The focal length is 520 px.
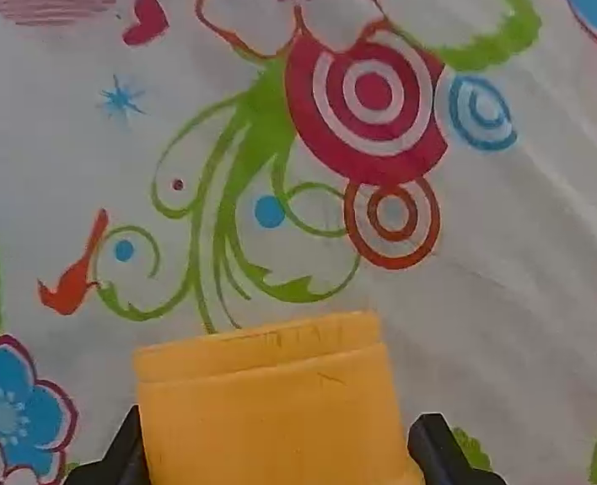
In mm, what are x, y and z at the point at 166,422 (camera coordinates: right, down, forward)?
(-24, 33, 90)

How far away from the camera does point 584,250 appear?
165 millimetres

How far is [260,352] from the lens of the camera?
3.56 inches

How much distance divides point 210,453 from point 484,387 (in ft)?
0.339

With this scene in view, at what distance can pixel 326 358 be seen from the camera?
0.302 ft

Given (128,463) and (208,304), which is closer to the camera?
(128,463)

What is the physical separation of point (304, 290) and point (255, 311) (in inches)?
0.60

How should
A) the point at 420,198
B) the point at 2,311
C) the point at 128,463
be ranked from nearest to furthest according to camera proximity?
the point at 128,463
the point at 2,311
the point at 420,198

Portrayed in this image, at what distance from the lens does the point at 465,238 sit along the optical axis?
15.7cm

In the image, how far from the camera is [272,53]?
0.498ft

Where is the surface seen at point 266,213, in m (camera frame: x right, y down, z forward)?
(-0.009, -0.008, 0.147)

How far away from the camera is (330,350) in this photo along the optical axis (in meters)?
0.093

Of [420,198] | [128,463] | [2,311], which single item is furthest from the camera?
[420,198]

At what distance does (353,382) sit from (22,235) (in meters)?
0.104

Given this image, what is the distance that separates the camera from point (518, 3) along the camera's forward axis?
16.9cm

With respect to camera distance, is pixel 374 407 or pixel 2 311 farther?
pixel 2 311

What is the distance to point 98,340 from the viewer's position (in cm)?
13.7

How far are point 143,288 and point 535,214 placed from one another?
0.418 feet

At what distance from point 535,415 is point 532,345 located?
2.5 centimetres

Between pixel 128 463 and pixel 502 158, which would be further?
pixel 502 158

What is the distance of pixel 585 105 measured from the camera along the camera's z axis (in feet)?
0.559

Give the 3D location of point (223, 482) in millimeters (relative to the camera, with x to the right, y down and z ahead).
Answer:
(-13, 42, 84)

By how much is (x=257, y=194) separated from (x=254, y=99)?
29 mm
